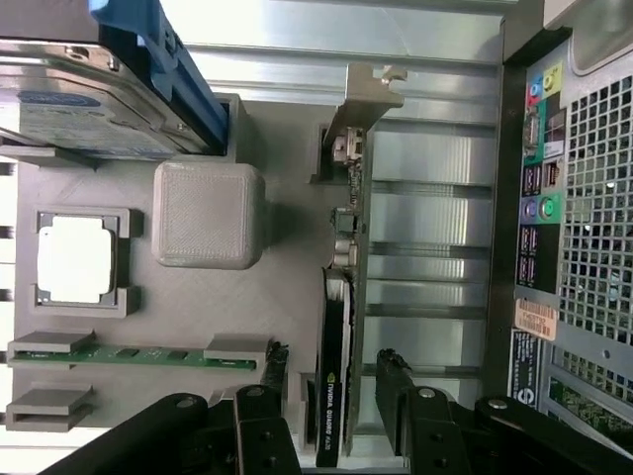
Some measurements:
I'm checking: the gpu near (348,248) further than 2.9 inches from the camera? yes
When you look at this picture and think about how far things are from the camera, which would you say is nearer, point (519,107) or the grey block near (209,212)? the grey block near (209,212)
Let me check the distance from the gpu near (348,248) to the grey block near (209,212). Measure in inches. 3.4 inches
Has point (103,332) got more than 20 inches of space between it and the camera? no
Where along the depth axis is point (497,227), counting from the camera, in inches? 9.3 inches
